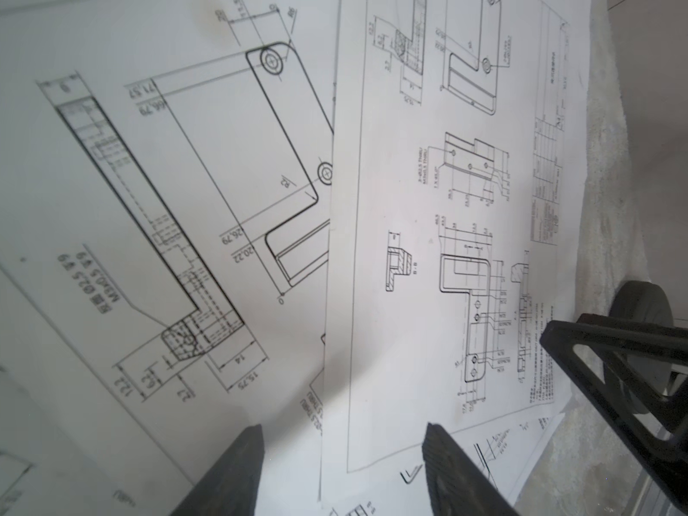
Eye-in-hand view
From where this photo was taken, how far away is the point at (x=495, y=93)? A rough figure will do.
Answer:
0.17 meters
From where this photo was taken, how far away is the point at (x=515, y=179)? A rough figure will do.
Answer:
0.18 meters
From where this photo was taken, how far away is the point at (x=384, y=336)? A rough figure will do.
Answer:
0.13 meters
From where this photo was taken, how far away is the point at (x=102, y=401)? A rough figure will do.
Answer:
0.08 meters
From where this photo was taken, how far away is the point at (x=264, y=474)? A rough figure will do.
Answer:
0.10 meters
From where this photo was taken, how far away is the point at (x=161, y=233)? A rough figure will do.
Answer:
0.09 meters
